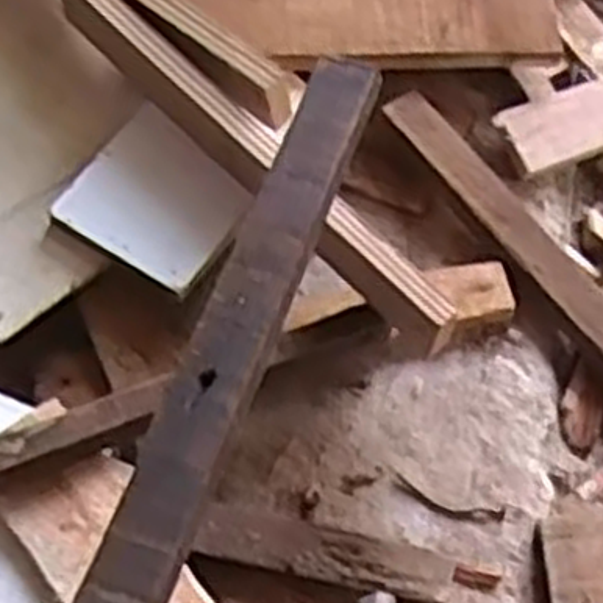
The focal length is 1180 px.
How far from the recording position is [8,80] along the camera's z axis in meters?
0.825

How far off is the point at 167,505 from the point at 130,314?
29.6 centimetres

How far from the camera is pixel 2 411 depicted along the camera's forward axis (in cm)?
72.4

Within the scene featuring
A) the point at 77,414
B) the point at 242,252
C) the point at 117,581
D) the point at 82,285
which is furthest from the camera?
the point at 82,285

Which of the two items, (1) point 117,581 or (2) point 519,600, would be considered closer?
(1) point 117,581

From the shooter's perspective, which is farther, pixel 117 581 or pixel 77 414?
pixel 77 414

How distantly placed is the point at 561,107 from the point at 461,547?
0.338m

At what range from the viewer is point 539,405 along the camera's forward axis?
0.767m

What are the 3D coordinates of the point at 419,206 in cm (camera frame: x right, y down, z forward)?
(8.3, -6.6, 82.6)

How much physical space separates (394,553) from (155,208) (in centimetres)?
26.7

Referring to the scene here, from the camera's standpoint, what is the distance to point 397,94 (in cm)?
84.2

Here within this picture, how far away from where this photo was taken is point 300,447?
75.6 centimetres

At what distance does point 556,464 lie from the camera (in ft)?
2.480

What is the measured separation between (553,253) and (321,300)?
0.532 ft

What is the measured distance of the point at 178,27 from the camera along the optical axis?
0.762m

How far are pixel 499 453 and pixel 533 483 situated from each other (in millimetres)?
29

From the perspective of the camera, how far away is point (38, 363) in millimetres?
764

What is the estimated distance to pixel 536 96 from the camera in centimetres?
86.7

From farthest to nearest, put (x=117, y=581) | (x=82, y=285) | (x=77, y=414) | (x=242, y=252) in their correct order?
(x=82, y=285) > (x=77, y=414) > (x=242, y=252) > (x=117, y=581)

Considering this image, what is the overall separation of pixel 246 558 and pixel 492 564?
0.148 meters

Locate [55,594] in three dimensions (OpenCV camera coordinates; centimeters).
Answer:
(-13.1, 15.8, 65.9)

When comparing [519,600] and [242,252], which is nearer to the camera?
[242,252]

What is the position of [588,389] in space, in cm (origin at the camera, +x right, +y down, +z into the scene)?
(19.1, 5.9, 77.6)
